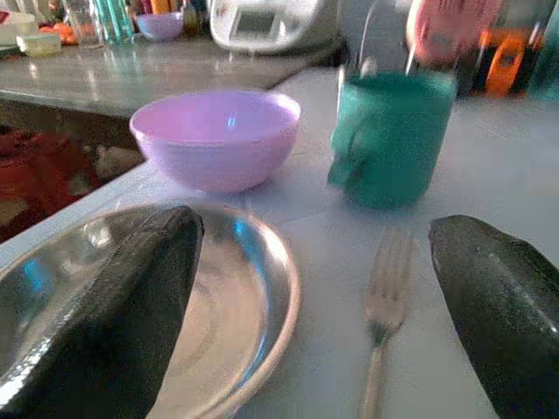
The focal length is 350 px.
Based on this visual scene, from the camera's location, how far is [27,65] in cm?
82.3

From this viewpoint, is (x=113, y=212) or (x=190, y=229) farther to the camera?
(x=113, y=212)

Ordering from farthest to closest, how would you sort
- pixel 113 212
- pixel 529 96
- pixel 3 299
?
pixel 529 96 > pixel 113 212 > pixel 3 299

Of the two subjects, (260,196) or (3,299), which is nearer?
(3,299)

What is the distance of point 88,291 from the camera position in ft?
0.203

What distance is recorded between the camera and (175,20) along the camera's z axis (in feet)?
3.252

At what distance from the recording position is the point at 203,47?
35.78 inches

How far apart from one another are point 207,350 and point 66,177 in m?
1.029

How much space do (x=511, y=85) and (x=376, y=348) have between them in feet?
1.625

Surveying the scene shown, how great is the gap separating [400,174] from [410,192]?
22 mm

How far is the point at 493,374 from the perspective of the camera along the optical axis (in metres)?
0.072

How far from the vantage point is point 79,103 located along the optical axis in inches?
22.06

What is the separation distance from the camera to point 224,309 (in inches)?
7.92

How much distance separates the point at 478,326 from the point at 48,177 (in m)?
1.138

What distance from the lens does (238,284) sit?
0.215m

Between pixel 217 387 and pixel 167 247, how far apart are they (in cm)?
11.7

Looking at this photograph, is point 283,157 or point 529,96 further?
point 529,96

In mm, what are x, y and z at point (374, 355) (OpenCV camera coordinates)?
(47, 75, 178)

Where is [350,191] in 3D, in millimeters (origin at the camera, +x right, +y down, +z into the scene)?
(52, -11, 264)

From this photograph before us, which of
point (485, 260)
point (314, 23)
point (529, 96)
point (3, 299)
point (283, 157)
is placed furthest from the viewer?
point (314, 23)

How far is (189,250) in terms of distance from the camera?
0.284ft

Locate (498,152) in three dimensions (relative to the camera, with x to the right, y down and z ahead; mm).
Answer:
(228, -57, 369)
